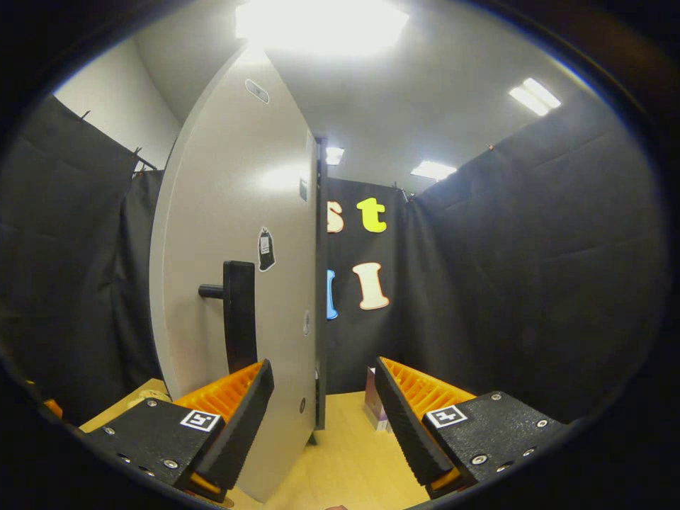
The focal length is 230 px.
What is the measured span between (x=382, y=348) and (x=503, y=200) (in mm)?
1057

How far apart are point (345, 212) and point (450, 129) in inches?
86.62

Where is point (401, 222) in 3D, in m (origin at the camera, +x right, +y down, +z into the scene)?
(0.433, -0.262, 1.541)

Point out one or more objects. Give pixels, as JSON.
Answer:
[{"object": "small sticker", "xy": [265, 249]}, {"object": "dark handle", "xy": [238, 315]}]

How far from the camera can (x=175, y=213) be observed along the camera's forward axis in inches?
4.04

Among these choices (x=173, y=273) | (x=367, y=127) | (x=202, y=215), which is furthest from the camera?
(x=367, y=127)

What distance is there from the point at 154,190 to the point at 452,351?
2065 millimetres

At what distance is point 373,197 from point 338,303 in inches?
34.57

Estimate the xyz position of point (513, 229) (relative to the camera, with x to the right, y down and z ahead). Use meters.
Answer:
(0.718, -0.121, 0.727)

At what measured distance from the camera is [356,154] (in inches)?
120.39

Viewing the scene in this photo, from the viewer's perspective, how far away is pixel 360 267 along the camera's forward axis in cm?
133.7

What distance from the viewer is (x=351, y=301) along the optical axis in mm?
1245

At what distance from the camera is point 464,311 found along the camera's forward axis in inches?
37.68

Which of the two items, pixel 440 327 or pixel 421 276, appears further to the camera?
pixel 421 276

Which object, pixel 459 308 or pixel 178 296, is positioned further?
pixel 459 308

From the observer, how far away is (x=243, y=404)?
84 mm

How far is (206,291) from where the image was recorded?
0.122 meters

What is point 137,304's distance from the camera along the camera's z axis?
2.686ft
